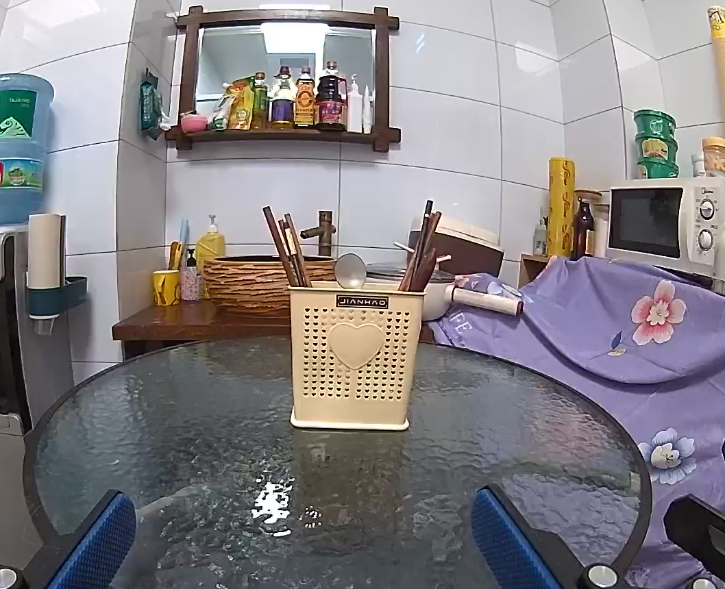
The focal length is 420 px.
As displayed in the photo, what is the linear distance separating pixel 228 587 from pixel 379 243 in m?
1.312

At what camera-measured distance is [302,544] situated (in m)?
0.259

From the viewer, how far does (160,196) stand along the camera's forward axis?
1.269 meters

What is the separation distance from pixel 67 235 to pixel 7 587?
3.743 feet

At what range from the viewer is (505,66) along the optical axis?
1433mm

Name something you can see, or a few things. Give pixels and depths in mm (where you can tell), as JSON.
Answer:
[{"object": "purple flowered cloth", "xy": [648, 334], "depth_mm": 812}, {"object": "cream perforated utensil holder", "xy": [350, 358], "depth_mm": 439}, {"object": "round glass table", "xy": [182, 430]}, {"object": "metal spoon", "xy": [350, 270], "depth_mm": 461}, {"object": "microwave", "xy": [669, 221]}, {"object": "wooden counter", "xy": [168, 324], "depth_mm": 947}]

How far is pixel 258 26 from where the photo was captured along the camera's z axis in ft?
4.231

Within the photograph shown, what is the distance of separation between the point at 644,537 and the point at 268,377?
537 mm

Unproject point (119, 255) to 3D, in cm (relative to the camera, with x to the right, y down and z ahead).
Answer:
(-62.1, -12.3, 96.2)

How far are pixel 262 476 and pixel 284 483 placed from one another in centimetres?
2.3

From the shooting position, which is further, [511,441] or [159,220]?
[159,220]

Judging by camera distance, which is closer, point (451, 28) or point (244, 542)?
point (244, 542)

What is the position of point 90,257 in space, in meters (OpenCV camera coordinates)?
(-0.701, -0.125, 0.934)

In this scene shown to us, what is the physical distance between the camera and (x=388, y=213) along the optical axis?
57.11 inches

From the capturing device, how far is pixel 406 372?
0.448 m

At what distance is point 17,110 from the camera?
2.190ft

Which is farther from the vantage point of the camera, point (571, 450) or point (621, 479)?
point (571, 450)

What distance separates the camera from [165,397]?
50.1 cm
